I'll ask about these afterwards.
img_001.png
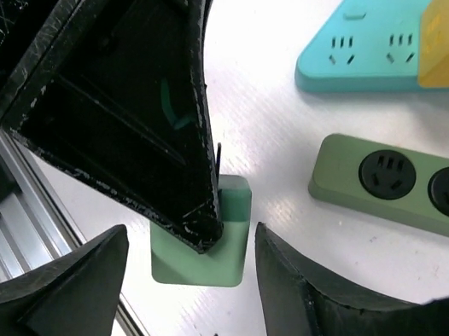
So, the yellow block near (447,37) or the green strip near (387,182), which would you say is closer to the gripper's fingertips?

green strip

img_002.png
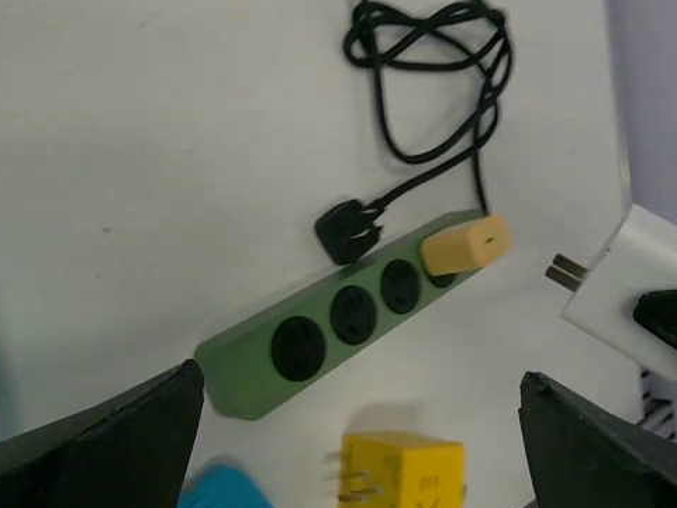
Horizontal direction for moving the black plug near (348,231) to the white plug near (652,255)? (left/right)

right

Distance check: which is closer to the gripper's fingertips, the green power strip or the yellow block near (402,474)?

green power strip

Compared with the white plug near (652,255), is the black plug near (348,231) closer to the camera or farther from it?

farther

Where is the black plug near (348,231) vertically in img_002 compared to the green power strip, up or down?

up

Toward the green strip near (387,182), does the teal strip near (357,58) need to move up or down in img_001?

down

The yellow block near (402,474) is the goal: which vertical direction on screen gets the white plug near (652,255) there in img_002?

down

